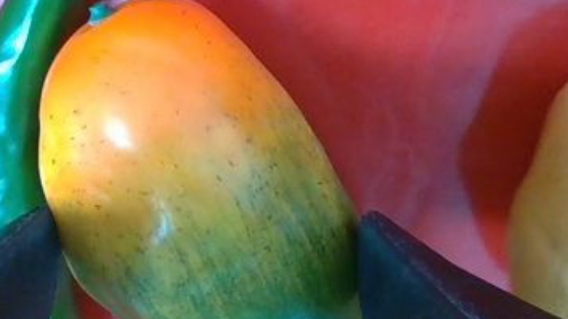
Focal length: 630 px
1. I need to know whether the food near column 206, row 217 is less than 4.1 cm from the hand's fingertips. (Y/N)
Y
